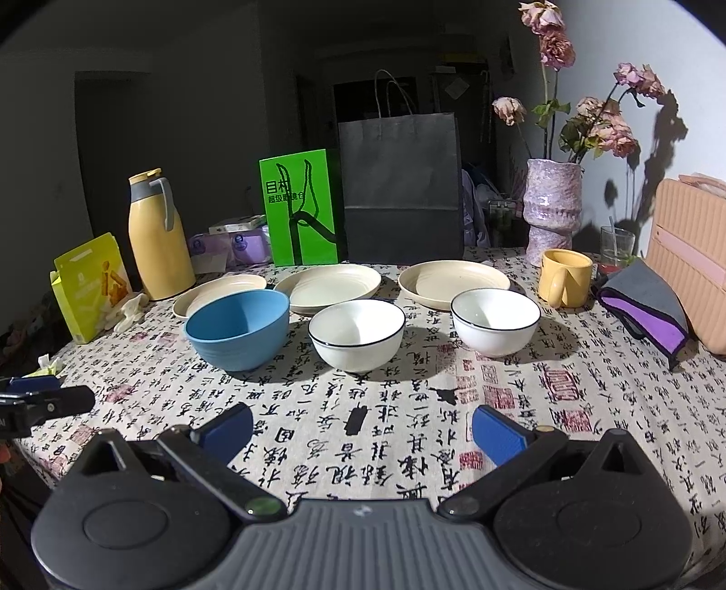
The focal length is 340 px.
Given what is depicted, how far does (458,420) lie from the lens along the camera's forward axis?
0.329 m

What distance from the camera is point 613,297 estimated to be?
45.1 cm

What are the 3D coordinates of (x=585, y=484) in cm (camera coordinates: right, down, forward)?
(4.7, 3.3, 5.4)

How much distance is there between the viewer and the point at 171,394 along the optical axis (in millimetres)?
401

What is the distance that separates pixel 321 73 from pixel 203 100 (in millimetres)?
2036

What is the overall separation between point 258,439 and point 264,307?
0.749 feet

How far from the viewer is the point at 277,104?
2700 mm

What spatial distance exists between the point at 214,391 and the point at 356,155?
1.832ft

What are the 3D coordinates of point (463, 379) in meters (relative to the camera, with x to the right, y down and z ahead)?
(0.118, 0.061, 0.384)

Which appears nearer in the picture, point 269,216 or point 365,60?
point 269,216

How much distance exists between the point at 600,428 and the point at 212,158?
11.309 feet

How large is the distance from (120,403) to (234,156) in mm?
3022

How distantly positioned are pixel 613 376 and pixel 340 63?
16.274 feet

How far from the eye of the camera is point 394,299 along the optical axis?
0.590 metres

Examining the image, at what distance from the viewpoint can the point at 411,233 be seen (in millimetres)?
705

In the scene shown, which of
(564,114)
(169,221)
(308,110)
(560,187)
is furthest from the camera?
(308,110)

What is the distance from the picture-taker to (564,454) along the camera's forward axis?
75 mm

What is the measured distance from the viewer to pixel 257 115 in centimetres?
251.0

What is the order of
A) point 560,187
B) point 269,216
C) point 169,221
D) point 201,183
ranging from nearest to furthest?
1. point 560,187
2. point 169,221
3. point 269,216
4. point 201,183

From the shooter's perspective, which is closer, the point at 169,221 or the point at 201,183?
the point at 169,221

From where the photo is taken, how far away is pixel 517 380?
37.1 cm

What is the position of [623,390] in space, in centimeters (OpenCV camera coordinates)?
(31.8, 7.6, 31.8)

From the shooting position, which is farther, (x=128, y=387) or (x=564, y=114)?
(x=564, y=114)
